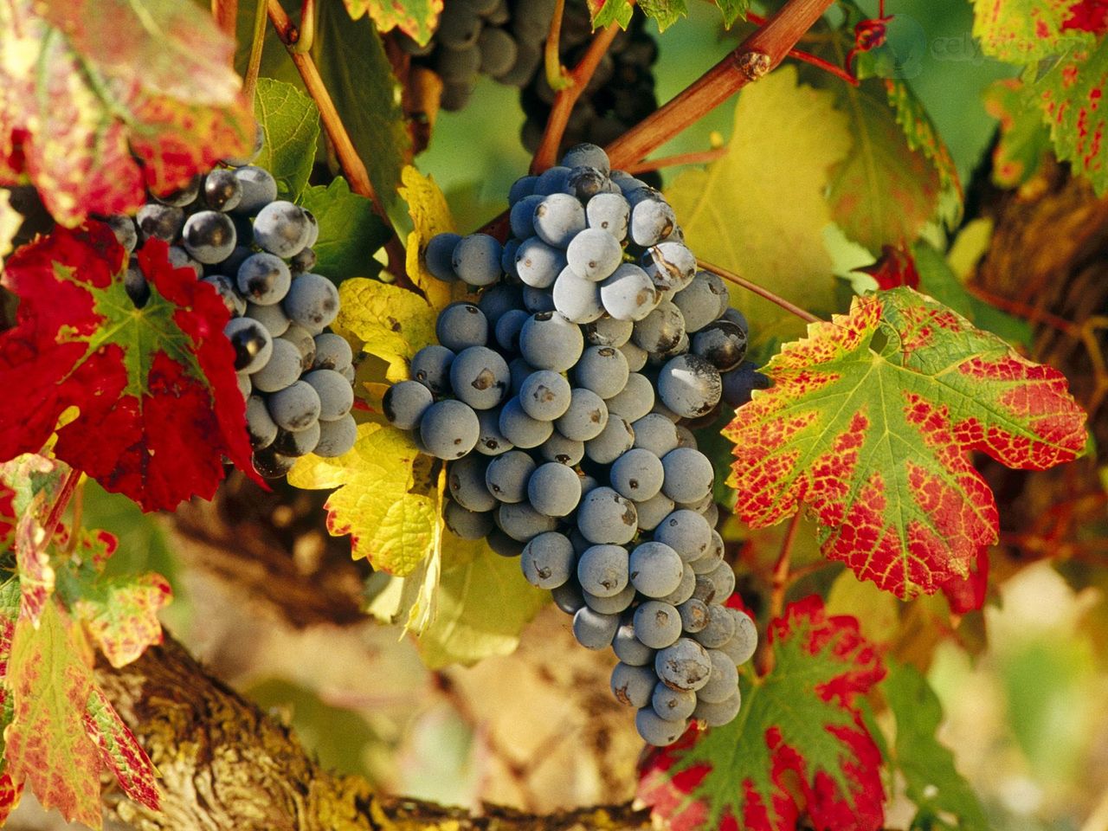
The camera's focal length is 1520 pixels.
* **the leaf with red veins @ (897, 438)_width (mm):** 89
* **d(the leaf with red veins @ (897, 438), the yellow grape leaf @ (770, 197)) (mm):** 111
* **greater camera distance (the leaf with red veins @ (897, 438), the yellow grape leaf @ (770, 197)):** yellow grape leaf
